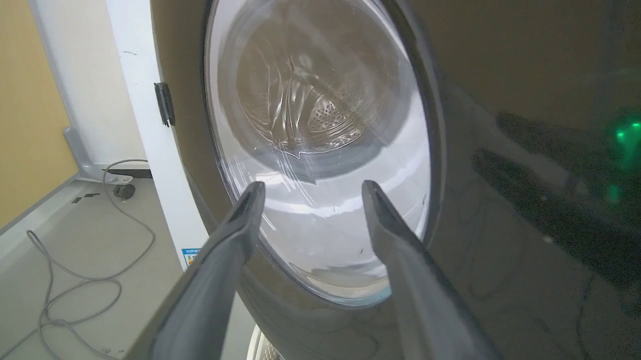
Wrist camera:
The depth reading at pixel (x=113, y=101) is 85.0 centimetres.
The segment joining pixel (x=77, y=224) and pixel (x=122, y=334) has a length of 49.2 centimetres.
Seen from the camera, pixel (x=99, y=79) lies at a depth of 80.6 centimetres.
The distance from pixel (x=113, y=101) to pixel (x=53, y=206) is 42.6 centimetres.
